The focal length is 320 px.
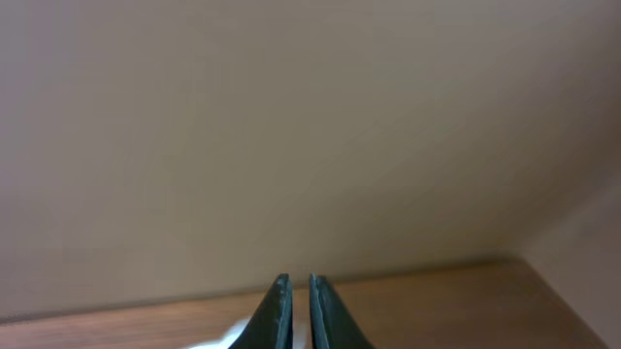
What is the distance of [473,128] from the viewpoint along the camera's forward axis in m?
0.301

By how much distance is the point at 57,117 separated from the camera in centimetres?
19.9

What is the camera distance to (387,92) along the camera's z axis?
249 millimetres

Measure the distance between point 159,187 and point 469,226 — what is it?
38.3 centimetres

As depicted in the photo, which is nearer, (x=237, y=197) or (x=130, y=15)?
(x=130, y=15)

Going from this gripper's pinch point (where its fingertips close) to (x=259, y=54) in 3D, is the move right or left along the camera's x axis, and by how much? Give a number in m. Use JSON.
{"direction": "left", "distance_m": 0.031}

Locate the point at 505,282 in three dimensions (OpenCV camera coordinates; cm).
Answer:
(32.3, 17.9, 51.0)

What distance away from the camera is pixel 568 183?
0.414 meters

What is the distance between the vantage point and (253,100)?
225 millimetres

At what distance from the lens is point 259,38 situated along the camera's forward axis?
0.642 ft

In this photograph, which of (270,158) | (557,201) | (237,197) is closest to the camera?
(270,158)

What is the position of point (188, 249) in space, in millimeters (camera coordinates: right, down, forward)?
(-119, 76, 313)

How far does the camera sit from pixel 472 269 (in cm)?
51.8

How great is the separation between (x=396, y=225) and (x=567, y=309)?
357mm

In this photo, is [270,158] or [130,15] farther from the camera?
[270,158]

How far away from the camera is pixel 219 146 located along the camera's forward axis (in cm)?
24.4

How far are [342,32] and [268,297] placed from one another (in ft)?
0.595

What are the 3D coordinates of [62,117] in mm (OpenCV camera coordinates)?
(-157, -36, 200)

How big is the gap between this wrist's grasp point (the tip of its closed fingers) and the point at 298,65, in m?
0.162

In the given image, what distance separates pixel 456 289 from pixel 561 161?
0.231 meters

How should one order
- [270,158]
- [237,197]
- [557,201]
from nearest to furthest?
1. [270,158]
2. [237,197]
3. [557,201]

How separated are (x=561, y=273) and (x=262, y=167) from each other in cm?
54.3

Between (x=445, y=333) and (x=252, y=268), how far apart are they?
27.3cm

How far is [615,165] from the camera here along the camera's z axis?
41.6 centimetres

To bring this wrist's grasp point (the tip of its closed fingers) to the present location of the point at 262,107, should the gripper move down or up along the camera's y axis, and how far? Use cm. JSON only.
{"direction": "up", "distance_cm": 8.3}

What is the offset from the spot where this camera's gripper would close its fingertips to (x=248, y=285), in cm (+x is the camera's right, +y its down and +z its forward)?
(-7.1, 10.0, 28.4)
